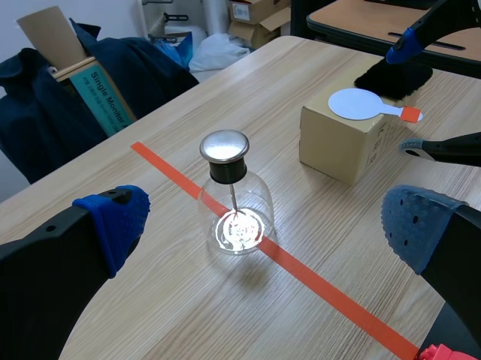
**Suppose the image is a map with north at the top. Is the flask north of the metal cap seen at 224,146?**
no

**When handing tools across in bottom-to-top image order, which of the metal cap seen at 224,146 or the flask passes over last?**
the metal cap

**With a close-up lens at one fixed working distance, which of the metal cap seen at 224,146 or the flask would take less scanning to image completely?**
the metal cap

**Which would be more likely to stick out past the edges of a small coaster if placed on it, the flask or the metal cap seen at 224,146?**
the flask

